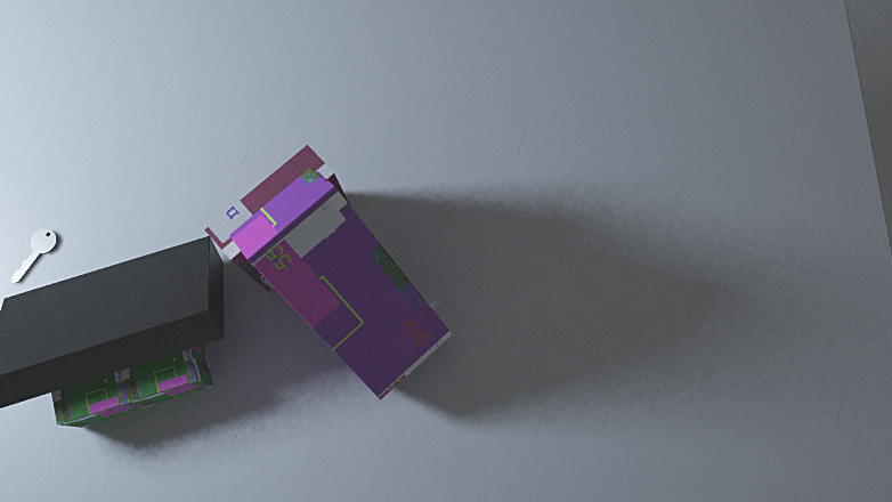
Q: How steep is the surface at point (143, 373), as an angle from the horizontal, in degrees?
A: 0 deg
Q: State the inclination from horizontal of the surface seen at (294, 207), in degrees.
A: 43 deg
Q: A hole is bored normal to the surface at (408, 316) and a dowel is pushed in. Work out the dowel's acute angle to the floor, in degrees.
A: 43 deg
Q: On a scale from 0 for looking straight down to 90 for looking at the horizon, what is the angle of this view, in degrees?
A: 15 deg
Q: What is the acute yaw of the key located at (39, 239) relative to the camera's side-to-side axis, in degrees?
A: 49 deg
